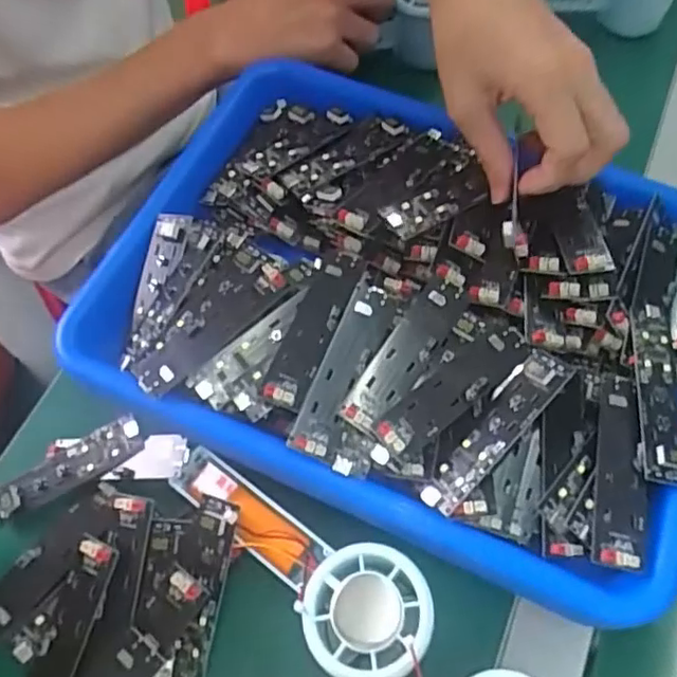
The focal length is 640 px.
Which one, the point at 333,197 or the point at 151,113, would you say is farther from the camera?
the point at 151,113

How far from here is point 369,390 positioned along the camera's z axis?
0.318 metres

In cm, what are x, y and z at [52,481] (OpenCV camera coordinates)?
(-15.9, 7.9, 36.5)

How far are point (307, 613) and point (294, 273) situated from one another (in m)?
0.170

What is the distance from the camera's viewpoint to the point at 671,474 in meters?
0.301

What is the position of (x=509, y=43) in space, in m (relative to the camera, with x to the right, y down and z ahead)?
(0.088, -0.153, 0.326)

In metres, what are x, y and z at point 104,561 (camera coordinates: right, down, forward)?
(-0.116, 0.110, 0.324)

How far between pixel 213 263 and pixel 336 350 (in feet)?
0.307

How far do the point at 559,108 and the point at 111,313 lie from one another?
0.870 feet

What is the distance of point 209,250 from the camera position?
36.3 centimetres

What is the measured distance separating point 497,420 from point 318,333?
9.9 cm

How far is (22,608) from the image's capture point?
0.335m

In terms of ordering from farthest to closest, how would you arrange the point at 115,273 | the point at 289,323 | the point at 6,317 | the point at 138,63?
the point at 6,317, the point at 138,63, the point at 115,273, the point at 289,323

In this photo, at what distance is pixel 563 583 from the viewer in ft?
0.966

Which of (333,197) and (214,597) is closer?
(214,597)

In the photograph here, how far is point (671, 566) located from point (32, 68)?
53.7 centimetres

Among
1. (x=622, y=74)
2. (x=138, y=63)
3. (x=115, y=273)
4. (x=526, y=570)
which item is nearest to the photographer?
(x=526, y=570)

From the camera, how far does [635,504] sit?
300 mm

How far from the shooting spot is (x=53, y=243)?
0.644 metres

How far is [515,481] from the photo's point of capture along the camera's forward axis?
31.2cm

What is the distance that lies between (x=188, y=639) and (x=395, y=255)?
0.762 feet

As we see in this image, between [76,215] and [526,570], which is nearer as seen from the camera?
[526,570]

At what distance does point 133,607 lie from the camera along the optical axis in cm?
32.5
